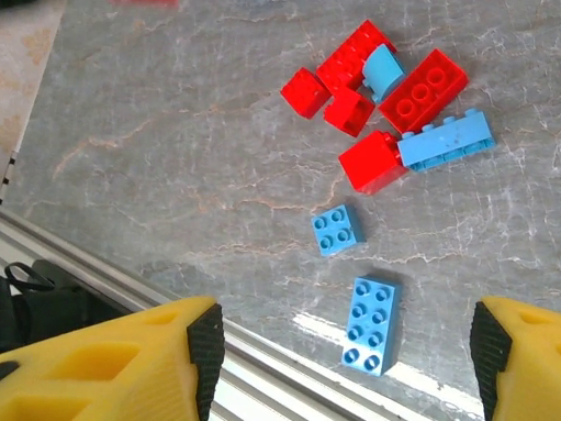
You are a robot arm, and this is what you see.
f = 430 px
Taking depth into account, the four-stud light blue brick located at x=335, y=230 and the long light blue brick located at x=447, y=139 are 11.2cm apart.
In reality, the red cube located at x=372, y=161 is 4.3cm wide.
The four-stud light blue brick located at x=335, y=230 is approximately 3.6cm in width.
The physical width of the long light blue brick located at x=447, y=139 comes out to 2.6cm.
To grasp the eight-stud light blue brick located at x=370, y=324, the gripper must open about 3.7cm.
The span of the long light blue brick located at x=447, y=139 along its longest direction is 6.3cm.
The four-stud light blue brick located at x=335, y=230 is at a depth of 33.5cm.
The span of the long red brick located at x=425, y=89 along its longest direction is 6.5cm.
